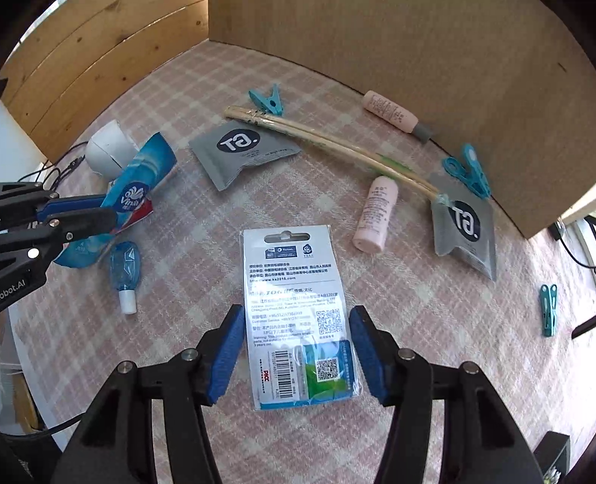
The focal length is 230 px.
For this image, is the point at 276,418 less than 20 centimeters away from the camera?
Yes

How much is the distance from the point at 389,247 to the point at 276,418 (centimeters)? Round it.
14 centimeters

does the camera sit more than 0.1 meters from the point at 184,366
No

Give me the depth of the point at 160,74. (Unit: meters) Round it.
0.25 meters

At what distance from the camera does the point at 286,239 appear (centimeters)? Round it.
14 centimeters

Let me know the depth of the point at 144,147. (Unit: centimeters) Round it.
12 centimeters

